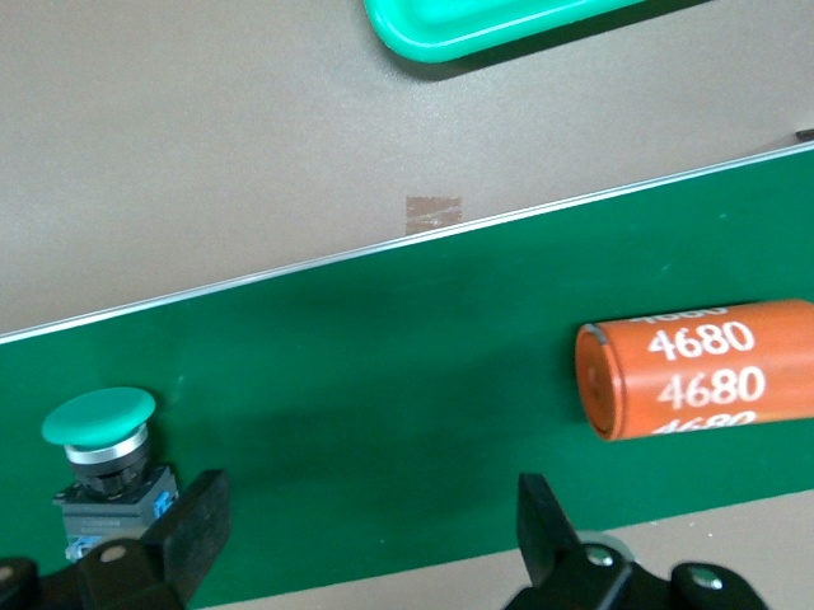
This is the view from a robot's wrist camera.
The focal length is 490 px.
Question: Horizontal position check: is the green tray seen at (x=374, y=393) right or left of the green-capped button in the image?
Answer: Right

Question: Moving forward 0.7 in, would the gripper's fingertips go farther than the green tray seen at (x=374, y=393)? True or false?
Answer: False

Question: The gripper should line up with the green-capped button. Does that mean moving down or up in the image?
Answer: Up

